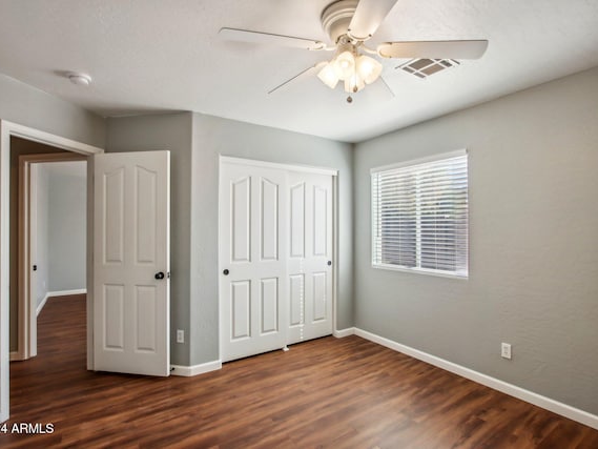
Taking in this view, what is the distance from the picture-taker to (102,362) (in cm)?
302

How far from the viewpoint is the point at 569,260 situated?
219cm

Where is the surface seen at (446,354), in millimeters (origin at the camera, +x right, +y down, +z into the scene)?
(1431, 1263, 3005)

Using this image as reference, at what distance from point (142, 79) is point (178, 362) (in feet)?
8.04

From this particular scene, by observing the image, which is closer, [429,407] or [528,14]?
[528,14]

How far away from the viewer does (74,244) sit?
266 inches

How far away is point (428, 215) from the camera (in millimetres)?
3176

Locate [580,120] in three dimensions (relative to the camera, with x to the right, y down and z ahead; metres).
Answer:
(1.99, -0.73, 2.14)

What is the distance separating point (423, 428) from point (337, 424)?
58 centimetres

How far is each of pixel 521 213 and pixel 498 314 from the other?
2.84 feet

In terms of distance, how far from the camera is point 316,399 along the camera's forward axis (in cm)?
253

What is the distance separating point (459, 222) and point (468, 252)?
0.96ft

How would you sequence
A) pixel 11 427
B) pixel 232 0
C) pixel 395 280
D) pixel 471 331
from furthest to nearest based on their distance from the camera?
pixel 395 280 > pixel 471 331 > pixel 11 427 > pixel 232 0

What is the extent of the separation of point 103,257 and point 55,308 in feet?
11.6

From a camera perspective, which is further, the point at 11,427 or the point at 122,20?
the point at 11,427

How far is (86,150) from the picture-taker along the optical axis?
9.77ft

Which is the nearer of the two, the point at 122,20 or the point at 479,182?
the point at 122,20

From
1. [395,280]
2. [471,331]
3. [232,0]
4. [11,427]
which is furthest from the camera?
[395,280]

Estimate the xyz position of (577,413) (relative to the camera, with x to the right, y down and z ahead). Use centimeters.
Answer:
(196, 133, 213)

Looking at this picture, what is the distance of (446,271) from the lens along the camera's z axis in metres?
3.01

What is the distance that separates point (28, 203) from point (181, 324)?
2.16 m

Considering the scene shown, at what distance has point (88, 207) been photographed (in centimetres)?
307

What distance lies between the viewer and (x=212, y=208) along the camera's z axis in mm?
3171
